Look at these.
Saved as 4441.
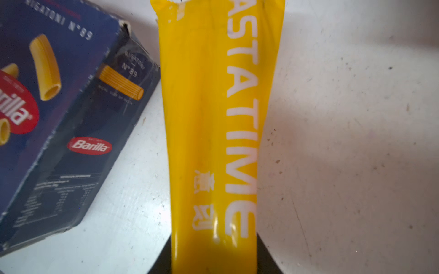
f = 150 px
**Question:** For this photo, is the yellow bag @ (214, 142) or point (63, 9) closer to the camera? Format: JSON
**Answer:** {"result": "yellow bag @ (214, 142)"}

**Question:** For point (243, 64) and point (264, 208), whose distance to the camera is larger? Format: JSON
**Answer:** {"result": "point (264, 208)"}

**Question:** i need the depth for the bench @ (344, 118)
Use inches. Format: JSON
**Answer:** {"result_in": 5.4}

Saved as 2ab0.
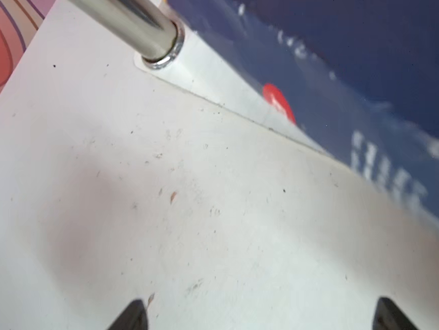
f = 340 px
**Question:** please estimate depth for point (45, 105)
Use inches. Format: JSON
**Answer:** {"result_in": 14.5}

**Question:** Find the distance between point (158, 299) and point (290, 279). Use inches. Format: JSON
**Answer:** {"result_in": 3.6}

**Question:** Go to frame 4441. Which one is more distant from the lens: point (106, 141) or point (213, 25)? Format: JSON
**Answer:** {"result": "point (106, 141)"}

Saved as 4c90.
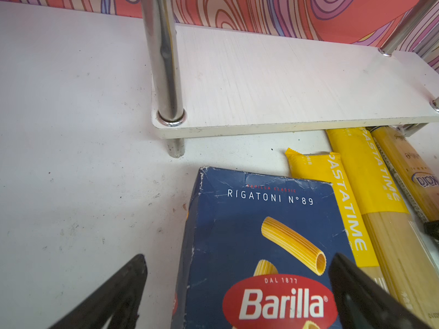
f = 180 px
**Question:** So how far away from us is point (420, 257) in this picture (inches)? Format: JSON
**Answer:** {"result_in": 7.8}

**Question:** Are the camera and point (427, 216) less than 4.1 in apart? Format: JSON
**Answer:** {"result": false}

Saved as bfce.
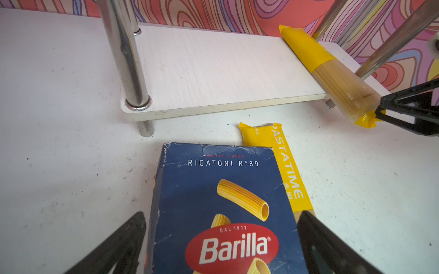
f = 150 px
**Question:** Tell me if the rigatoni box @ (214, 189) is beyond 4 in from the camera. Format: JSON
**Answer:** {"result": true}

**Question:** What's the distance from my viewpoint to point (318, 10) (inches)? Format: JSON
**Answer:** {"result_in": 23.1}

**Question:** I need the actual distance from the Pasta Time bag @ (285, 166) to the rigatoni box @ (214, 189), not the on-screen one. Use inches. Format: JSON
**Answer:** {"result_in": 5.4}

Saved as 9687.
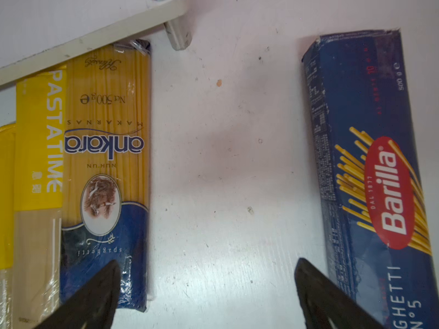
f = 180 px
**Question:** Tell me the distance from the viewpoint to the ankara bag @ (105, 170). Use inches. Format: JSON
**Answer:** {"result_in": 7.0}

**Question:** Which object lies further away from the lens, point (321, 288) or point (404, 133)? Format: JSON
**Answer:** {"result": "point (404, 133)"}

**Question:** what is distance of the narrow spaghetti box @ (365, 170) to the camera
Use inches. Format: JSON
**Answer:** {"result_in": 6.4}

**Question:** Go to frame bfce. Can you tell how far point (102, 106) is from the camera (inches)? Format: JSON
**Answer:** {"result_in": 10.1}

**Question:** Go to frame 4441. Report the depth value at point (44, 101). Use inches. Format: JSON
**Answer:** {"result_in": 4.7}

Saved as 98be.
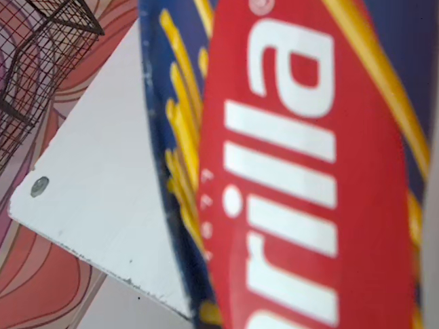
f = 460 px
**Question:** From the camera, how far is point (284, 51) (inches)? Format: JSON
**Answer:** {"result_in": 2.0}

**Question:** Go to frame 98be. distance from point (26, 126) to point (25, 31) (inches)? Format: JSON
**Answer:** {"result_in": 6.0}

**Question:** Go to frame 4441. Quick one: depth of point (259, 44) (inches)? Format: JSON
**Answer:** {"result_in": 3.1}

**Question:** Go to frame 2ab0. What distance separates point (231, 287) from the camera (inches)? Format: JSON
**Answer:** {"result_in": 8.3}

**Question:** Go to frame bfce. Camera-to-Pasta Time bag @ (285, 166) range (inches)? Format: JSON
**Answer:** {"result_in": 9.7}

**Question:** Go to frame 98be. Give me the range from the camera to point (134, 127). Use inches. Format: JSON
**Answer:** {"result_in": 10.7}

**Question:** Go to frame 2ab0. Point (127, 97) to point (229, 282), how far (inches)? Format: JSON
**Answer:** {"result_in": 6.9}

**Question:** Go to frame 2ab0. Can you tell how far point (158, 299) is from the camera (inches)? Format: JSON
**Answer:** {"result_in": 9.3}

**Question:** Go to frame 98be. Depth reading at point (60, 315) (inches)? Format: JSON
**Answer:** {"result_in": 30.3}

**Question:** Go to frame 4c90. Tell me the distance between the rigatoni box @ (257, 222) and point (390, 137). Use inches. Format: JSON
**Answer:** {"result_in": 12.0}

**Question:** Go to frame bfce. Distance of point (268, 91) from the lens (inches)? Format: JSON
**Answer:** {"result_in": 10.9}

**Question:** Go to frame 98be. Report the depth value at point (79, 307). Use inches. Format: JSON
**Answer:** {"result_in": 31.0}

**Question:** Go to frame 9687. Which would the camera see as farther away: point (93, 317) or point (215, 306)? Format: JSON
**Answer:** {"result": "point (215, 306)"}

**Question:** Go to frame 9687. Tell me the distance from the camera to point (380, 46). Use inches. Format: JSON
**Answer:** {"result_in": 6.7}

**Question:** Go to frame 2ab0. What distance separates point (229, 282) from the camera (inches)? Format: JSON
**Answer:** {"result_in": 8.4}

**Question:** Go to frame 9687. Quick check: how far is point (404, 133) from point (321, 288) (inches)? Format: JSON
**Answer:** {"result_in": 6.2}

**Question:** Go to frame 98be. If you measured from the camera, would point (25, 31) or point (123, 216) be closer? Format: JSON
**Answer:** {"result": "point (123, 216)"}

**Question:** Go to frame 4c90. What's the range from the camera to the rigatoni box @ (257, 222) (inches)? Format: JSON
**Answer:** {"result_in": 6.3}

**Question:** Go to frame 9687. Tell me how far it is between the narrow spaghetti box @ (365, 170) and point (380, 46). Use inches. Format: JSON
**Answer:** {"result_in": 4.0}

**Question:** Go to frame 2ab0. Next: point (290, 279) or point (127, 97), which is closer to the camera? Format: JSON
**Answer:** {"result": "point (290, 279)"}

